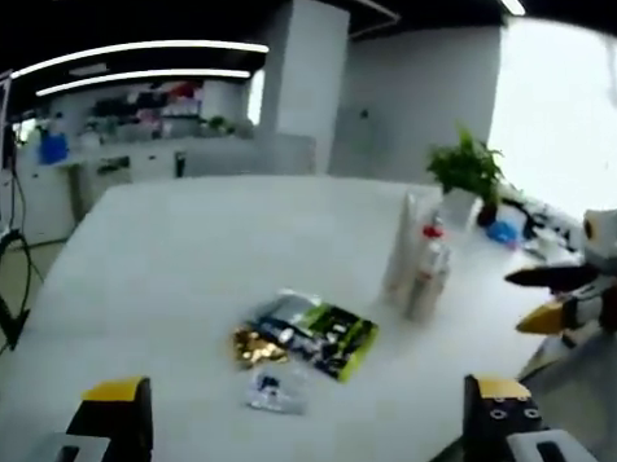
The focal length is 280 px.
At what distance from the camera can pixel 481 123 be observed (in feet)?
6.697

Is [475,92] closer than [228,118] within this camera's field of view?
Yes

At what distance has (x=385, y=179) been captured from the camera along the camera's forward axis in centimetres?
314.3

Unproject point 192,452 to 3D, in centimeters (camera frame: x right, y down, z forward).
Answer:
(-10.1, 19.0, 16.5)

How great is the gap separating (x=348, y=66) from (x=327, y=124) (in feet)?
4.013

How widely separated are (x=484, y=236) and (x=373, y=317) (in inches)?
30.46

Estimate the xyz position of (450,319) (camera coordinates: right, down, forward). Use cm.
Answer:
(24.0, 14.1, 40.1)

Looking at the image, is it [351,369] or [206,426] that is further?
[351,369]

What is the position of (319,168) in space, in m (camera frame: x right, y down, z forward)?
(0.130, -0.721, 3.139)

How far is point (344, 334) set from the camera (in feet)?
1.123

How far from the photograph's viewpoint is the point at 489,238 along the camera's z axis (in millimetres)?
884

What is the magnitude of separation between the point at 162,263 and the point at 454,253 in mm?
704

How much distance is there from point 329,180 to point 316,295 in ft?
3.098

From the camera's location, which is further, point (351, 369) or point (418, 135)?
point (418, 135)

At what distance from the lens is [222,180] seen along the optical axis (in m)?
1.076

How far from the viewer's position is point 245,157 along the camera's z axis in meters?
1.384

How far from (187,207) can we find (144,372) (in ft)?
1.863

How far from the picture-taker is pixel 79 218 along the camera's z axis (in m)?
2.141

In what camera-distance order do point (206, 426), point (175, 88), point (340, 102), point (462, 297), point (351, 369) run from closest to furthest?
point (206, 426) < point (351, 369) < point (462, 297) < point (340, 102) < point (175, 88)

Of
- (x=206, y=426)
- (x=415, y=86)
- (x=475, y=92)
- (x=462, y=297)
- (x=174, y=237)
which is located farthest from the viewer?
(x=415, y=86)

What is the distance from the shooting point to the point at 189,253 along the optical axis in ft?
1.630

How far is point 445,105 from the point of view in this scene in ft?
7.610

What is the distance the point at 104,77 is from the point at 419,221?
242.78 inches
